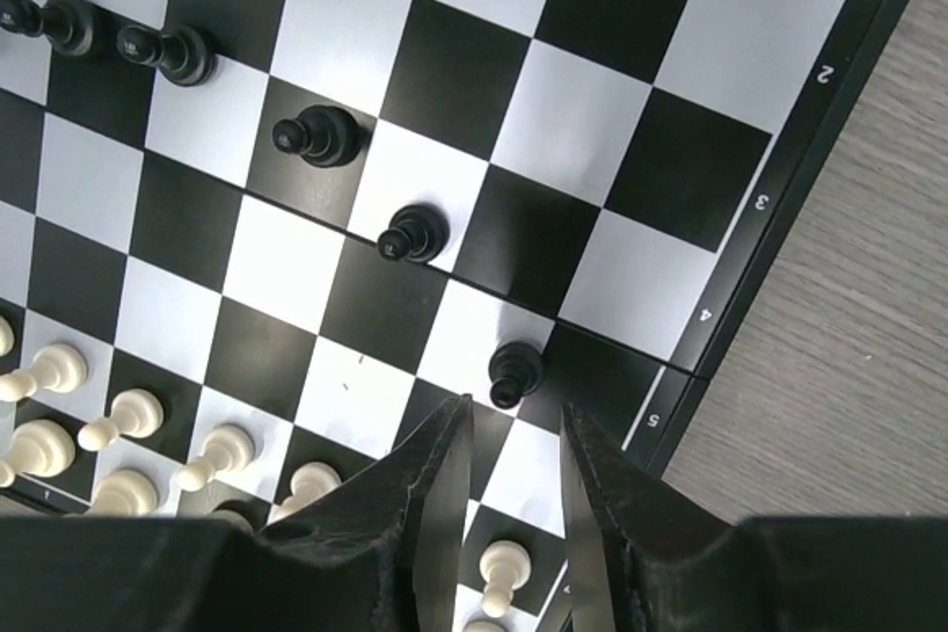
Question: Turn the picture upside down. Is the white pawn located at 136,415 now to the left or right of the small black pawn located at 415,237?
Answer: right

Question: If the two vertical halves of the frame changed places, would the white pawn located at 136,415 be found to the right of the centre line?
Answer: yes

